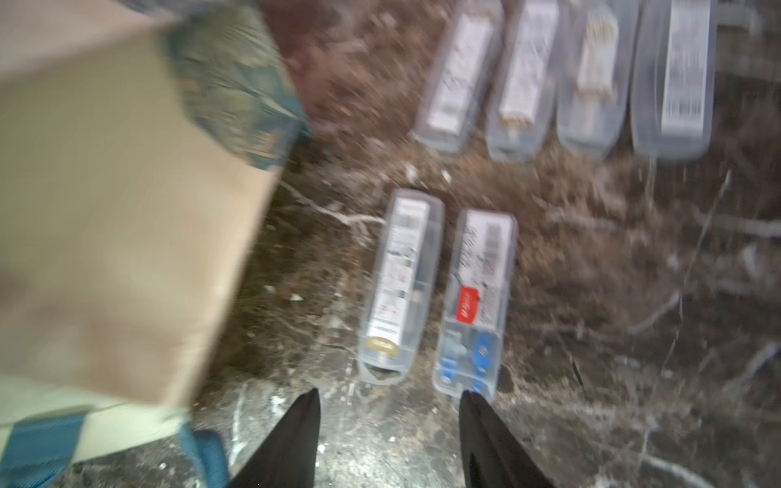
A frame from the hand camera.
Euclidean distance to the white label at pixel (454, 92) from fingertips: 22.9 centimeters
